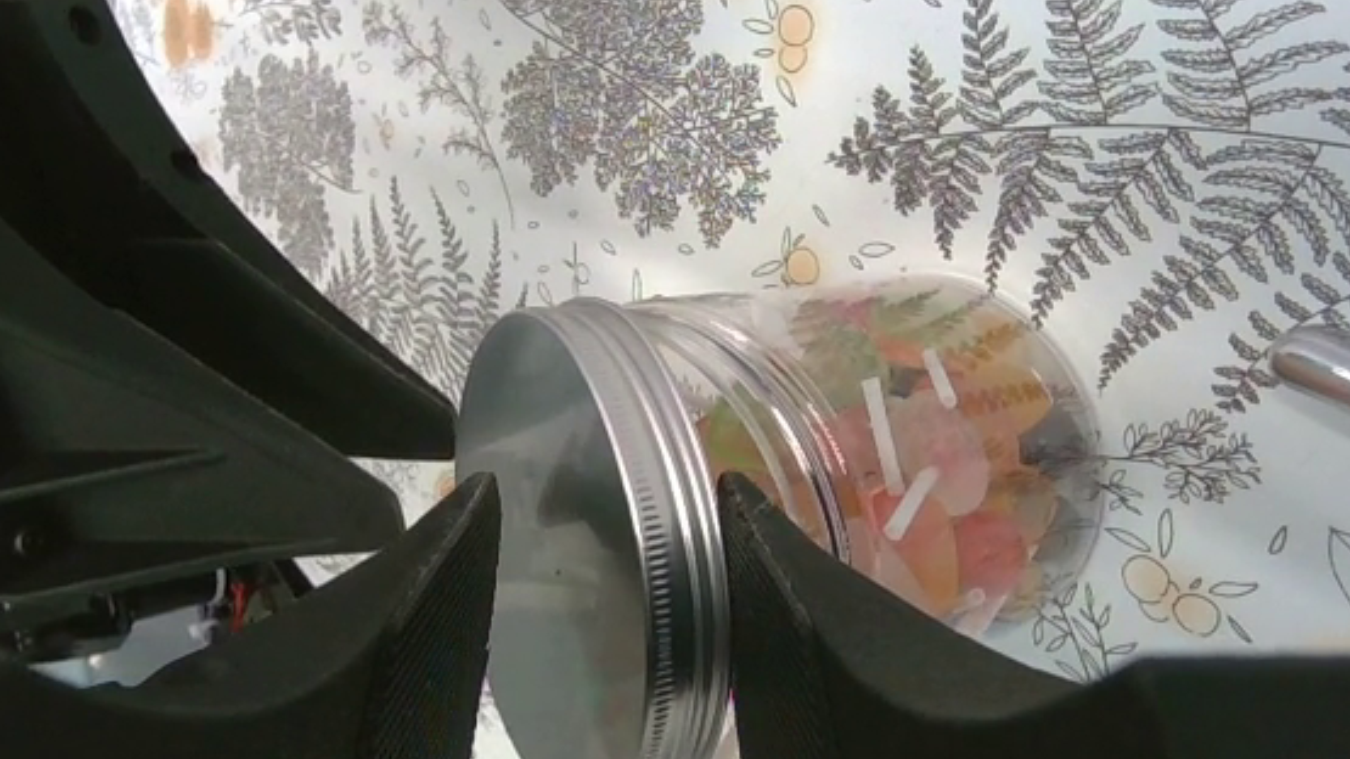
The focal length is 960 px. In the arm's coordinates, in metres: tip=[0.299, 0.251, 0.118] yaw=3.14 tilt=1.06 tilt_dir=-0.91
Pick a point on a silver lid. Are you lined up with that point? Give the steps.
Silver lid: pixel (609, 670)
Spot straight below the gripper: (604, 493)
Error right in the picture ≈ 0.010 m
Error up in the picture ≈ -0.022 m
Picture right, in the arm's axes = (cos(yaw), sin(yaw)) = (cos(3.14), sin(3.14)) = (-1.000, 0.002)
Picture up, in the arm's axes = (-sin(yaw), cos(yaw)) = (-0.002, -1.000)
Move = error right × picture right + error up × picture up = 0.010 × (-1.000, 0.002) + (-0.022) × (-0.002, -1.000) = (-0.010, 0.022) m
New position = tip + move = (0.299, 0.251) + (-0.010, 0.022) = (0.289, 0.273) m
Length of the move = √((-0.010)² + 0.022²) = 0.024 m
Lined up (within 0.02 m)? 0.024 ≥ 0.02, so no
